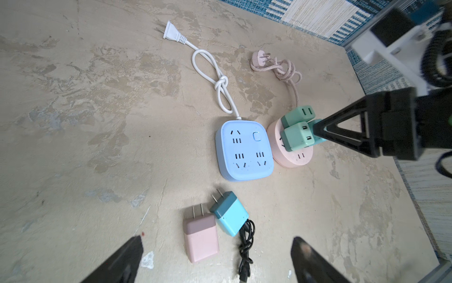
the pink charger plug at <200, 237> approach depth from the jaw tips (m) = 0.07
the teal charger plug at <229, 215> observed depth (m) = 0.23
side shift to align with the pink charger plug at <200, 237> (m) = 0.02 left
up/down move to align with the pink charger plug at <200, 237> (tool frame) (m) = 0.11 down
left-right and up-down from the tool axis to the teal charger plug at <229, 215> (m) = 0.02 right, 0.11 down
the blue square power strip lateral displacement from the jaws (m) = 0.05 right
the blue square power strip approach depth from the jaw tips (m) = 0.17
